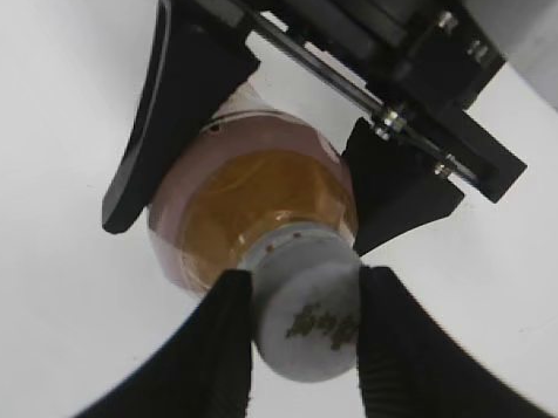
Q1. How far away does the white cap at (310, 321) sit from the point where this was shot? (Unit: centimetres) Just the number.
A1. 12

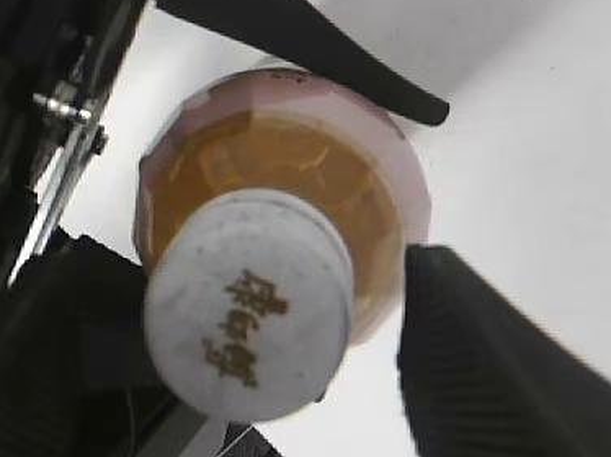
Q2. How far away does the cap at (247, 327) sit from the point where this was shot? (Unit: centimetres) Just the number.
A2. 11

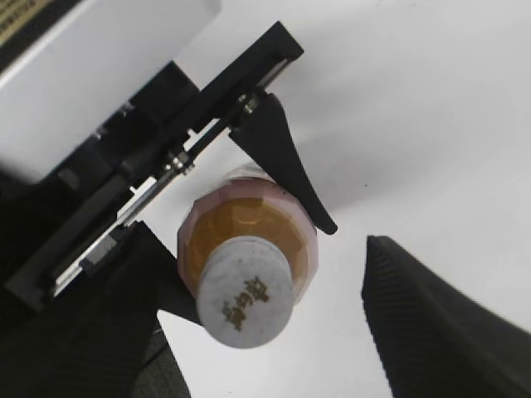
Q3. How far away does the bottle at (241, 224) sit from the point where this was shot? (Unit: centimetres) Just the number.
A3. 16

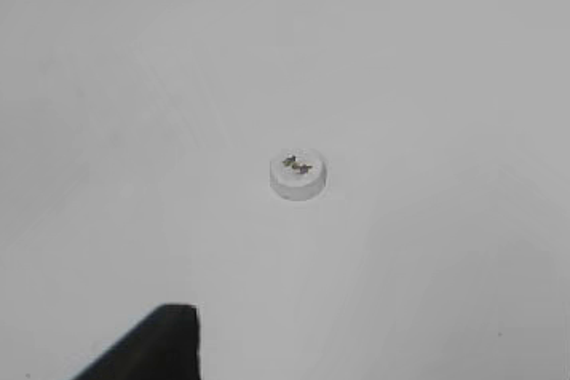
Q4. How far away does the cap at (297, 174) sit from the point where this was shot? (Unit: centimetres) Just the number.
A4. 43

